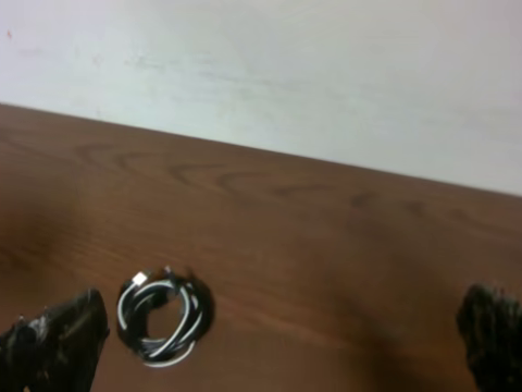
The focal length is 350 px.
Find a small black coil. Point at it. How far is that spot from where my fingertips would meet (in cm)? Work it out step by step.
Where the fingertips would meet: at (275, 324), depth ≈ 9.5 cm
Small black coil: at (147, 292), depth ≈ 44.1 cm
Forward = object depth − fingertip depth = 44.1 − 9.5 = 34.6 cm
Right of the fingertips ≈ -16.1 cm
Down from the fingertips ≈ 8.8 cm
Total distance = √(forward² + right² + down²) = √(34.6² + (-16.1)² + 8.8²) = 39.2 cm
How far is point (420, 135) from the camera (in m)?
0.58
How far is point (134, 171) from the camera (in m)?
0.64
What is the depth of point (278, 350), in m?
0.42
